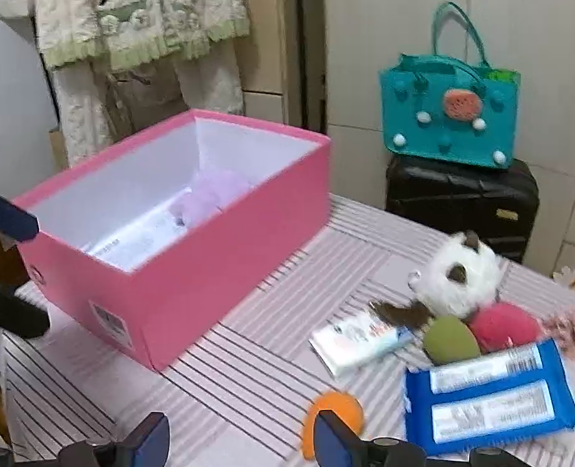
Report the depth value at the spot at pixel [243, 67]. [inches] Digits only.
54.8
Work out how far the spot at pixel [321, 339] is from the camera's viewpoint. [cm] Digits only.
37.7
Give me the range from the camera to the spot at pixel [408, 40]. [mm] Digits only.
1052
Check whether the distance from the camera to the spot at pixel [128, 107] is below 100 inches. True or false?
True
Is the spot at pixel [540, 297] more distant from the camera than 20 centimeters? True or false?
True
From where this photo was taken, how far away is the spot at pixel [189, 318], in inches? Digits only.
15.0
